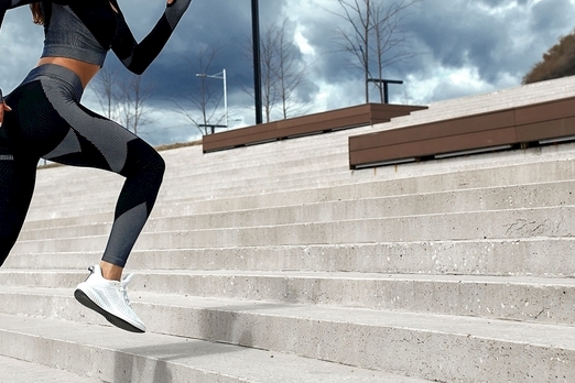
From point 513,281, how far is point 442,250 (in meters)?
0.84

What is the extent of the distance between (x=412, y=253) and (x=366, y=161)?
5597mm

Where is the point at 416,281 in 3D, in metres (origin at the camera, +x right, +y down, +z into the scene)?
(0.59, 0.41, 3.70)

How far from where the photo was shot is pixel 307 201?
6887mm

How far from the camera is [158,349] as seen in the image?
140 inches

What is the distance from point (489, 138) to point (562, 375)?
21.8 ft

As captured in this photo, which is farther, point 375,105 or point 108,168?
point 375,105

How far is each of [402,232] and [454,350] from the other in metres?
2.28

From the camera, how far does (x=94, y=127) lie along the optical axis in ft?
9.30

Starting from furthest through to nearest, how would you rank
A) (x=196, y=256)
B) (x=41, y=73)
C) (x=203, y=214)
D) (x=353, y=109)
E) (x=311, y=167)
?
1. (x=353, y=109)
2. (x=311, y=167)
3. (x=203, y=214)
4. (x=196, y=256)
5. (x=41, y=73)

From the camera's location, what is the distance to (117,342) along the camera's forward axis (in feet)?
12.6

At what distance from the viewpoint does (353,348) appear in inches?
123

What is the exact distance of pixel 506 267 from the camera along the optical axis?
13.0ft

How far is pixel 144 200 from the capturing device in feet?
9.95

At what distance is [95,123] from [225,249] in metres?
2.94

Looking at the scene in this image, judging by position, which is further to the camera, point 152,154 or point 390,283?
point 390,283

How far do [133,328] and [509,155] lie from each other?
6.48 meters

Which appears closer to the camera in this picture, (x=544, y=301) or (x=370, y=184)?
(x=544, y=301)

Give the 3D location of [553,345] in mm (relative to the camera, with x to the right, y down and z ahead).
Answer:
(795, 460, 2480)

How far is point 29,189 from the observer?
2796 mm

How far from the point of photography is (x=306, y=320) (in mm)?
3330

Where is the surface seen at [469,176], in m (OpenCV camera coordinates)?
(1.33, -0.12, 5.93)

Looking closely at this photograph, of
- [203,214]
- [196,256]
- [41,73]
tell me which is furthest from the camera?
[203,214]
